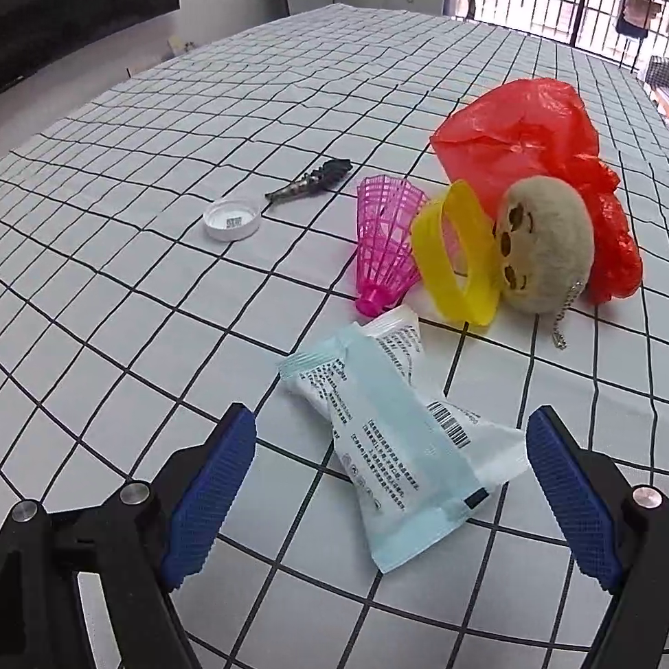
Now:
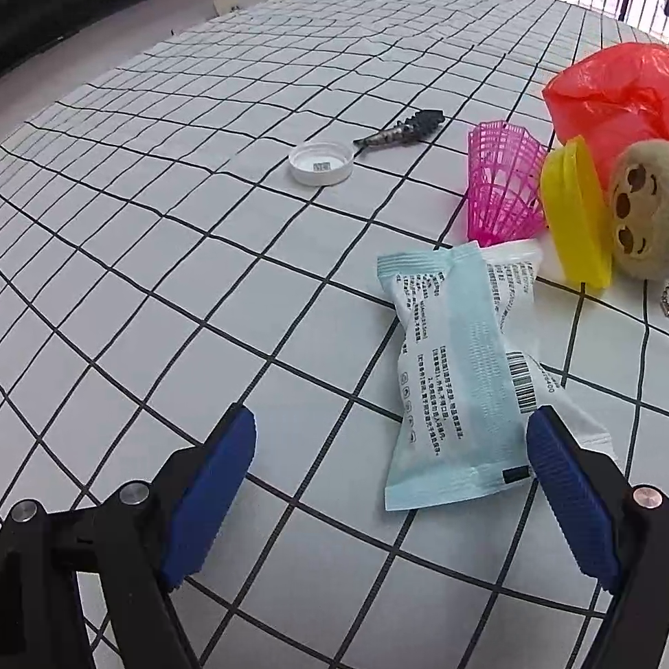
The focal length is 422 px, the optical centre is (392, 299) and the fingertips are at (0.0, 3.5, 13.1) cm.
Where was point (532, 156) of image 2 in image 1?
[415, 206]
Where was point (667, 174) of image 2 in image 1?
[542, 212]
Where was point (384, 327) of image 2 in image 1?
[274, 372]
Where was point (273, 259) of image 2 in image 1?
[185, 312]
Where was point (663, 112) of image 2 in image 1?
[551, 146]
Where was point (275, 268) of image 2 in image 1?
[186, 320]
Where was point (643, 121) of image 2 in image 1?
[530, 158]
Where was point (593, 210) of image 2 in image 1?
[477, 251]
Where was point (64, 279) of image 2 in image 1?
[16, 330]
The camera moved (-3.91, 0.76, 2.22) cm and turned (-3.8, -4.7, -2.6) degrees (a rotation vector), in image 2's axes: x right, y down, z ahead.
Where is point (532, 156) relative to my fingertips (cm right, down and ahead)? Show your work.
In image 1: (415, 206)
Lens distortion: too large to triangulate
Depth ≈ 19.4 cm
Right of the camera ≈ 7.0 cm
Down from the camera ≈ -7.1 cm
From the fingertips = (right, down, depth) - fingertips = (7.0, -7.1, 19.4) - (0.0, 3.5, 13.1) = (7.0, -10.6, 6.3) cm
Between the fingers? no
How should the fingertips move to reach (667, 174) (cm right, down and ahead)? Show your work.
In image 1: (542, 212)
Lens distortion: too large to triangulate
Depth ≈ 16.2 cm
Right of the camera ≈ 13.0 cm
Down from the camera ≈ -5.9 cm
From the fingertips = (right, down, depth) - fingertips = (13.0, -5.9, 16.2) - (0.0, 3.5, 13.1) = (13.0, -9.4, 3.1) cm
Between the fingers? no
